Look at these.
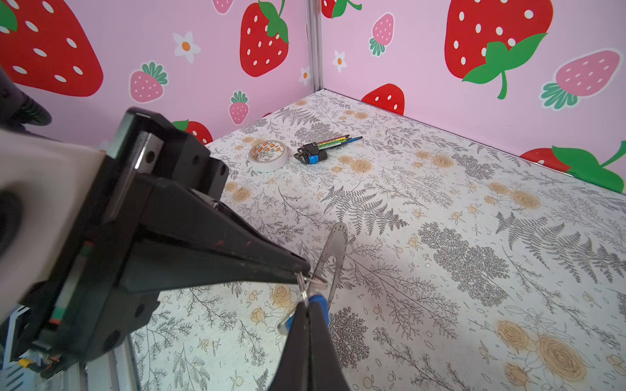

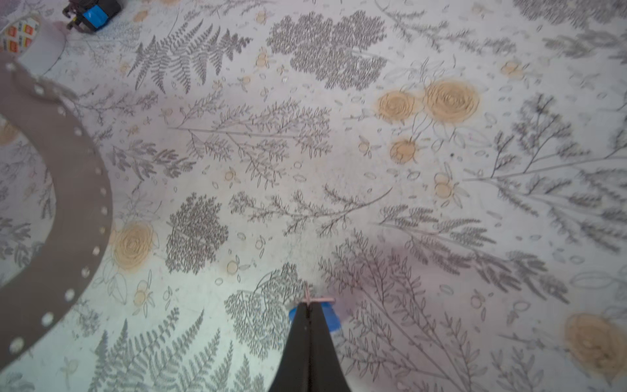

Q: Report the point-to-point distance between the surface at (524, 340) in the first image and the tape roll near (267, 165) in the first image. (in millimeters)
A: I get 462 millimeters.
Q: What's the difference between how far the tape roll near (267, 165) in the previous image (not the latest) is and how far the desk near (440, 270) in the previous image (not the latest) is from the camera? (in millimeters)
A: The tape roll near (267, 165) in the previous image (not the latest) sits 174 millimeters further back.
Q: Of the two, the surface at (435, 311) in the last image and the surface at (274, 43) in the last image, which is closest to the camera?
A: I'd say the surface at (435, 311) in the last image.
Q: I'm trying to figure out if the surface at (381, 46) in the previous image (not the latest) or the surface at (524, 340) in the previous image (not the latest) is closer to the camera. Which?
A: The surface at (524, 340) in the previous image (not the latest).
